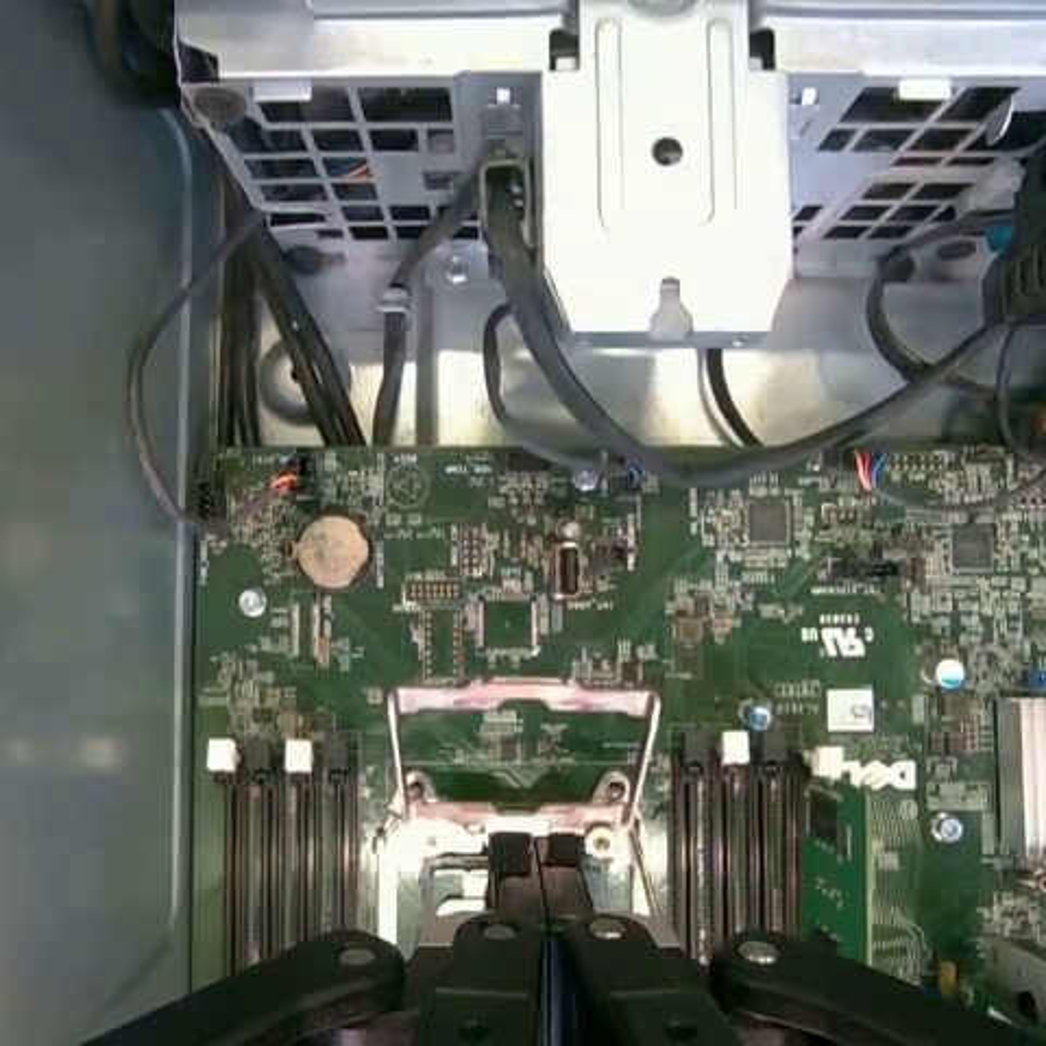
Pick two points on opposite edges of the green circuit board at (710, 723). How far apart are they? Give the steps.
True span ≈ 22.7 cm
Endpoints: (195, 713), (1004, 729)
Span in the image = √((1004 - 195)² + (729 - 713)²) = 809 px
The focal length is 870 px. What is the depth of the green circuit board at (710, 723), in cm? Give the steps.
Depth = focal length × true span / span in the image = 870 × 22.7 / 809 = 24.4 cm
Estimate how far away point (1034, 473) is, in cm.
24.4
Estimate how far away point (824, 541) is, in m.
0.24
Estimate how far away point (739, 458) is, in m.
0.24
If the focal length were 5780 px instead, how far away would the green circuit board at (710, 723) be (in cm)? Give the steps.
Depth = focal length × true span / span in the image = 5780 × 22.7 / 809 = 162.2 cm
